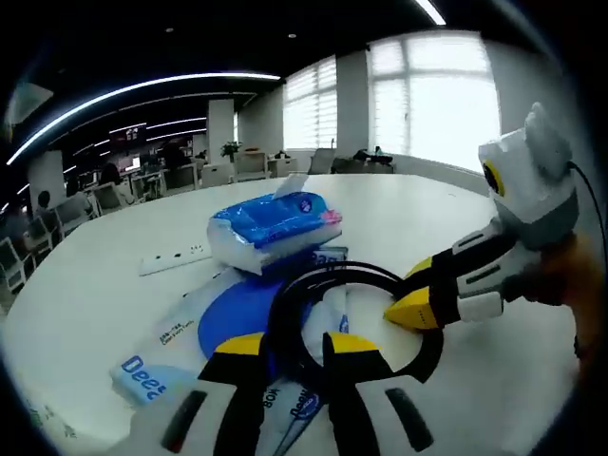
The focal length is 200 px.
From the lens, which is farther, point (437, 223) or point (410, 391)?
point (437, 223)

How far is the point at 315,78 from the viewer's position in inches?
116.75

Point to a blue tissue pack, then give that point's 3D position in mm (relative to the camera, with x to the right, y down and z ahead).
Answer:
(275, 223), at (-25, -18, 203)

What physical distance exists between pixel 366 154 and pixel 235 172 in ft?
5.743

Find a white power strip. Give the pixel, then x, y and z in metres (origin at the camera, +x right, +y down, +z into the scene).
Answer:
(176, 257), at (-0.177, 0.024, 0.246)

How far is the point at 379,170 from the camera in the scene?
201.6 cm

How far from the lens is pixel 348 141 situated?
2.720 meters

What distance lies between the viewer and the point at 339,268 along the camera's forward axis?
19.1 centimetres

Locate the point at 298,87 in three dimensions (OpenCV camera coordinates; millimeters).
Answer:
(-49, -3334, 3449)

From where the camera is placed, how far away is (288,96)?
3.854 m

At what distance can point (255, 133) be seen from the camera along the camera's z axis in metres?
5.281

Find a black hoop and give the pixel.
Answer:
(282, 306)

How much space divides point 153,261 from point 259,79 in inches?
205.76

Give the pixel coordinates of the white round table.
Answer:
[86, 275]

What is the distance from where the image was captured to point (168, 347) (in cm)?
10.1

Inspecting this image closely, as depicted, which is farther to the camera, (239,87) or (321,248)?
(239,87)

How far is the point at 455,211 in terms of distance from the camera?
49.1 centimetres

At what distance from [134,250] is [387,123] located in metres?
2.742

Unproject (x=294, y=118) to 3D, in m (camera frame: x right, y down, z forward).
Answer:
(-0.154, -2.695, 3.828)

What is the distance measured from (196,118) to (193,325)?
6557 millimetres

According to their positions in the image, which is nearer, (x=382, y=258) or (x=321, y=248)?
(x=321, y=248)
